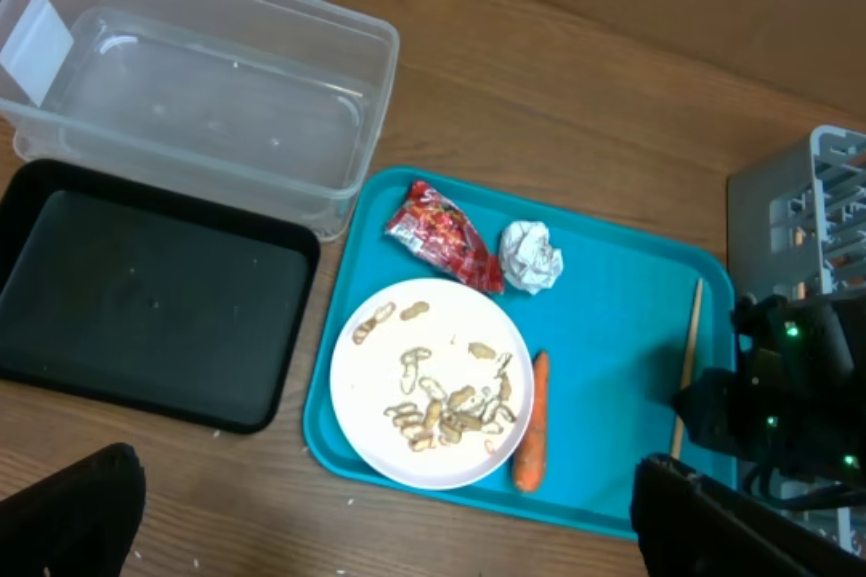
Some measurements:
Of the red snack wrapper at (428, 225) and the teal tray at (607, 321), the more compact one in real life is the red snack wrapper.
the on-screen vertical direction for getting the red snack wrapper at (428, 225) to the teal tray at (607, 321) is down
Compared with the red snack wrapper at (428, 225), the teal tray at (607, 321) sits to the right in the photo.
